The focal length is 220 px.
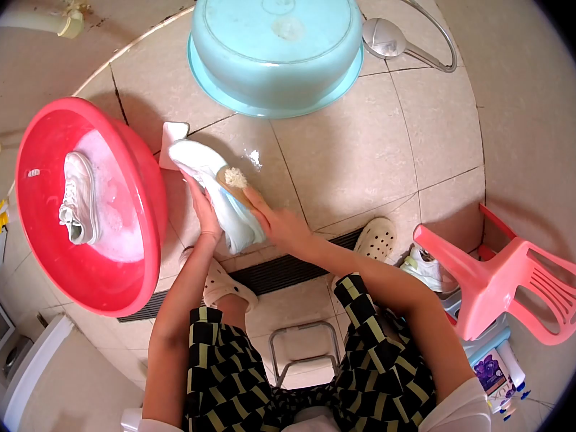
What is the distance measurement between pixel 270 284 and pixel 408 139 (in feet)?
1.731

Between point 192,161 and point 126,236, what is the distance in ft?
1.081

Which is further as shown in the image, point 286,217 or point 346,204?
point 346,204

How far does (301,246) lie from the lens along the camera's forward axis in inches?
15.06

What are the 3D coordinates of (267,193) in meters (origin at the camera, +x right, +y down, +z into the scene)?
(-0.045, -0.050, 0.498)

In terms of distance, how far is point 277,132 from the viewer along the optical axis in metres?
0.454

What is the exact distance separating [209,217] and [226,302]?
215 millimetres

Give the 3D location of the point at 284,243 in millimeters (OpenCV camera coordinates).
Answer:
(-6, 47, 389)

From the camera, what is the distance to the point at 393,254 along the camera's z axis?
1.910 ft

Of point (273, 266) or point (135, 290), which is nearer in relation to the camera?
point (135, 290)

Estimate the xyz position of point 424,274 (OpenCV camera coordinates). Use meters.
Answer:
(0.393, 0.164, 0.533)

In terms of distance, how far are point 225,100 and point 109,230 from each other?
466 millimetres

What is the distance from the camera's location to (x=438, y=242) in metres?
0.490

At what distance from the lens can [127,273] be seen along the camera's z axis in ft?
1.602

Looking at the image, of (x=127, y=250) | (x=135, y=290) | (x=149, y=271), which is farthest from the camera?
(x=127, y=250)

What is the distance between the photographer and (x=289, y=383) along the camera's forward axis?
78.5 centimetres

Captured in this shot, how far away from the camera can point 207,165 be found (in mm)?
368

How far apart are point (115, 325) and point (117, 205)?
587 mm

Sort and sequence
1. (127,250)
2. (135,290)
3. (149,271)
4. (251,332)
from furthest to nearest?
1. (251,332)
2. (127,250)
3. (135,290)
4. (149,271)

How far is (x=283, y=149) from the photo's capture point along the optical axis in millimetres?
466

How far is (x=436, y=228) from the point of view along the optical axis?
0.566 metres

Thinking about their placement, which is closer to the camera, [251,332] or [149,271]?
[149,271]

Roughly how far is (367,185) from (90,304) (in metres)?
0.772
